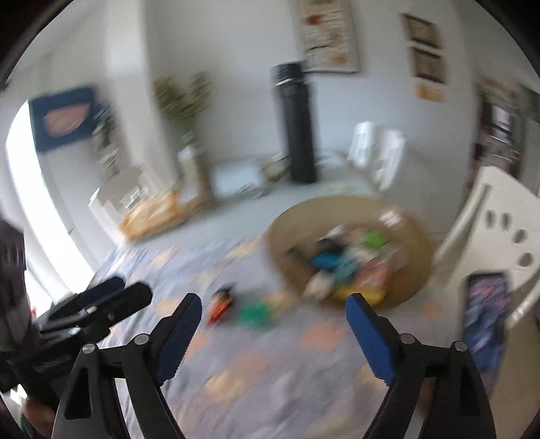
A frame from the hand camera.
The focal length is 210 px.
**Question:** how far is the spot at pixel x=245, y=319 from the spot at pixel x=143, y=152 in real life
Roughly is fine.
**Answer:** 37 inches.

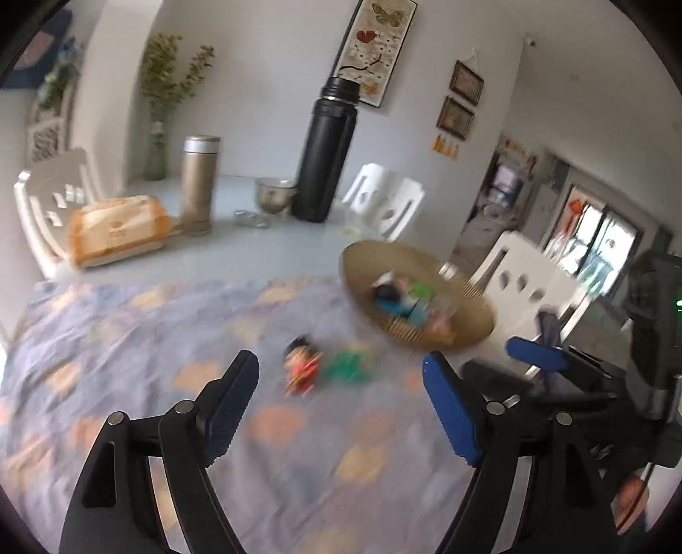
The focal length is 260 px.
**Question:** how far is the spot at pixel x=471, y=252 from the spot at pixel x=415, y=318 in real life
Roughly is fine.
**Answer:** 160 inches.

